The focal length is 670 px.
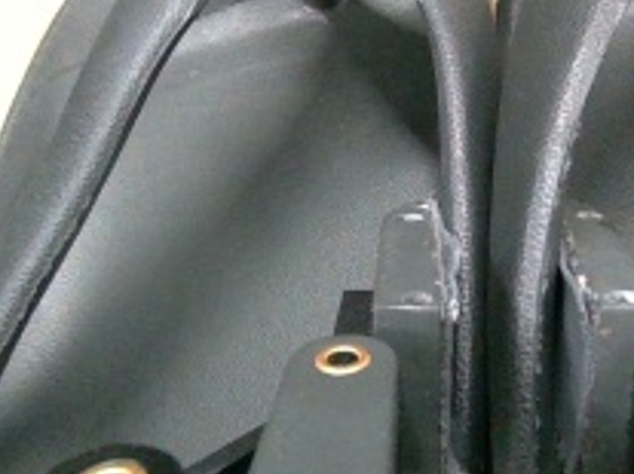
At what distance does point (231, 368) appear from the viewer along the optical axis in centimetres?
15.2

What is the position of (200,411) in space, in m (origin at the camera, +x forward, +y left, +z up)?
(0.148, 0.024, -0.037)

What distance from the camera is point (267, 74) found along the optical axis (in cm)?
18.8

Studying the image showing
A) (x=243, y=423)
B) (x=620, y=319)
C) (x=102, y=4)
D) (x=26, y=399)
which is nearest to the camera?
(x=620, y=319)

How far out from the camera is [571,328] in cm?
7.6

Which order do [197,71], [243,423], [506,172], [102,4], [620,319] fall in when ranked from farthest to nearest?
[102,4] → [197,71] → [243,423] → [506,172] → [620,319]

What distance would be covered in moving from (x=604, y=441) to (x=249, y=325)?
9.7cm

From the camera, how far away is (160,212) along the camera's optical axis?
184 mm

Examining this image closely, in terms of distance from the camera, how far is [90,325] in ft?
0.573

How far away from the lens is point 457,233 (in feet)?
0.307

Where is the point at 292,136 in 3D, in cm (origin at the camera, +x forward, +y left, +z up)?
(17.7, 0.6, 2.6)

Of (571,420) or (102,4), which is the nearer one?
(571,420)

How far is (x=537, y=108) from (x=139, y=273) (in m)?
0.120

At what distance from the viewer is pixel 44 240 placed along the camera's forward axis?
111 mm

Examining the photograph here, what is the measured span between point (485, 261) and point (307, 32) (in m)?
0.117

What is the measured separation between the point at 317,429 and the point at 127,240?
132 mm

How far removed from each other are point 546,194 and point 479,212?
14 mm

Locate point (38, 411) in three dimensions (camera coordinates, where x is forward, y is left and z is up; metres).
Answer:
(0.158, 0.059, -0.038)

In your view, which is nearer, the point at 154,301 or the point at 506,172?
the point at 506,172

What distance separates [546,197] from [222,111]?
12.4 cm

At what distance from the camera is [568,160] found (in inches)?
3.30

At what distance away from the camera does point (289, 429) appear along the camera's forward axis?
63mm

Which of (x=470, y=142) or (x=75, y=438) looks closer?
(x=470, y=142)
